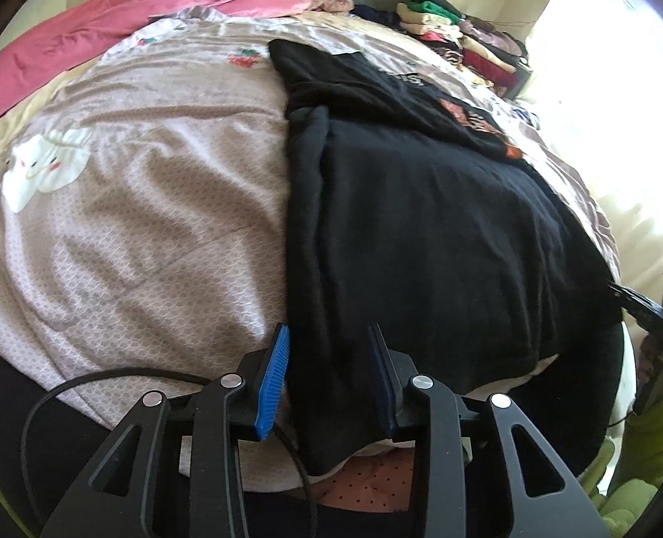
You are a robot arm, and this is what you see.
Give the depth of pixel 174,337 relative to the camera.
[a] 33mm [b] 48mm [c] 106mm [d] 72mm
[c] 106mm
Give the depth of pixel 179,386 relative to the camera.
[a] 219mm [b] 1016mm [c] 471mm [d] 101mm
[d] 101mm
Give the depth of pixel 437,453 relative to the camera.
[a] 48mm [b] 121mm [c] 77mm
[a] 48mm
